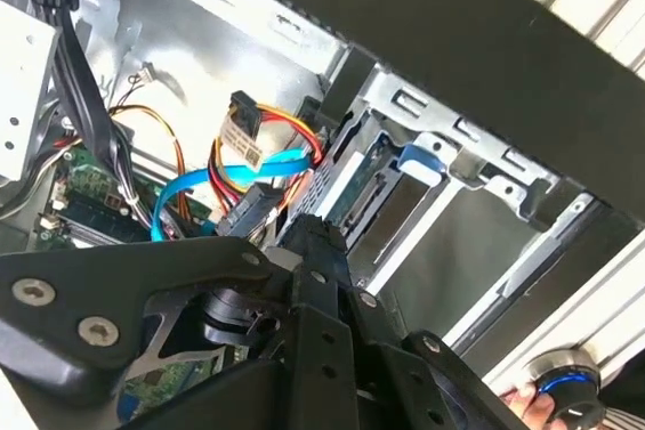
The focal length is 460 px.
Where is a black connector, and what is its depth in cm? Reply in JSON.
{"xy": [246, 118], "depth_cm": 18.8}
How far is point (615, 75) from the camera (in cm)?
14.2
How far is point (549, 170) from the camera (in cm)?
16.2
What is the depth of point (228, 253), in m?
0.112
